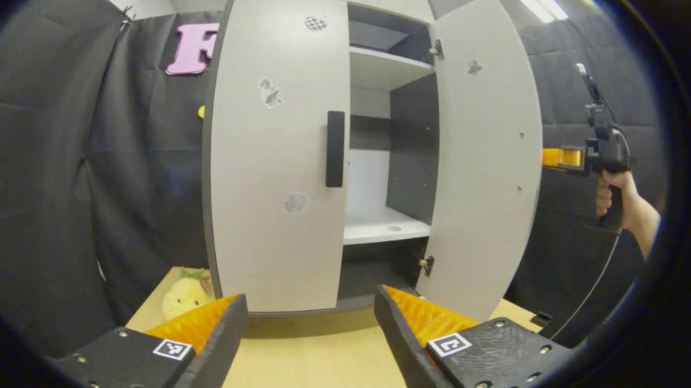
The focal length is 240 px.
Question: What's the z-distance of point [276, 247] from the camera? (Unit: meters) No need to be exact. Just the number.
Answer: 0.45

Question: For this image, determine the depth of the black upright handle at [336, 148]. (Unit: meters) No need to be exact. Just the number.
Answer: 0.41

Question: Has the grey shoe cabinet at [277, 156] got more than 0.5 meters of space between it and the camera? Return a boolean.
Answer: False

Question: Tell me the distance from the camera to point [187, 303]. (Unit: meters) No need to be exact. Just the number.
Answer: 0.45

